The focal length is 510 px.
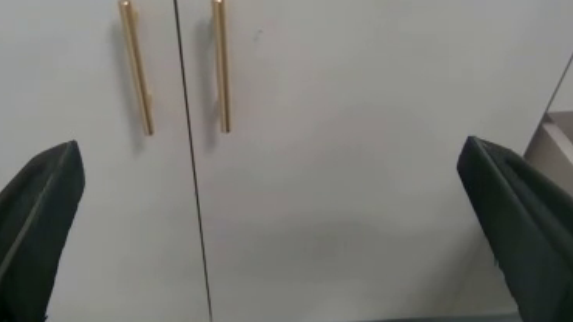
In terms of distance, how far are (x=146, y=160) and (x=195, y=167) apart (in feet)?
0.184

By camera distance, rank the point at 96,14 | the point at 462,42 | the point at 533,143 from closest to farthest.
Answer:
1. the point at 96,14
2. the point at 462,42
3. the point at 533,143

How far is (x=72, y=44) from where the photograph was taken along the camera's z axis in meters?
0.443

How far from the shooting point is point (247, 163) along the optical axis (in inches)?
22.55

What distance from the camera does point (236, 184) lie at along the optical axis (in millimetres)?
593

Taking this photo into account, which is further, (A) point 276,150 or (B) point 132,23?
(A) point 276,150

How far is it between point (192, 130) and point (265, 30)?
135 millimetres

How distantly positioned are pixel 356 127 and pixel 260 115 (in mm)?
109

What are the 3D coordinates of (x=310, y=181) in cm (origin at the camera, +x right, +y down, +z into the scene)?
(2.6, 2.5, 61.0)

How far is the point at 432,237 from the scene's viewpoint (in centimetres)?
72.1

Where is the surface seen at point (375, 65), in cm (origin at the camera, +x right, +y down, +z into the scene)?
(8.5, -9.4, 50.9)

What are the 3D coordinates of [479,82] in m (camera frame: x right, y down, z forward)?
(0.197, -0.081, 0.546)

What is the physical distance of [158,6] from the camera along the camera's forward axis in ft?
1.414

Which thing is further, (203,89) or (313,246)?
(313,246)

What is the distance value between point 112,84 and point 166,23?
85 millimetres

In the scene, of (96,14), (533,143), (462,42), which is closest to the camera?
(96,14)

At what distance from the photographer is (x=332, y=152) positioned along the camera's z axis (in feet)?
1.907

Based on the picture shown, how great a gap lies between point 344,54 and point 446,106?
0.458ft

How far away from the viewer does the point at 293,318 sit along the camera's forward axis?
818 millimetres

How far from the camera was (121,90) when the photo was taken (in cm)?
48.3

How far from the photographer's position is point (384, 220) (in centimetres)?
68.1

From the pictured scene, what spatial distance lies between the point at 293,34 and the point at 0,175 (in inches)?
14.13
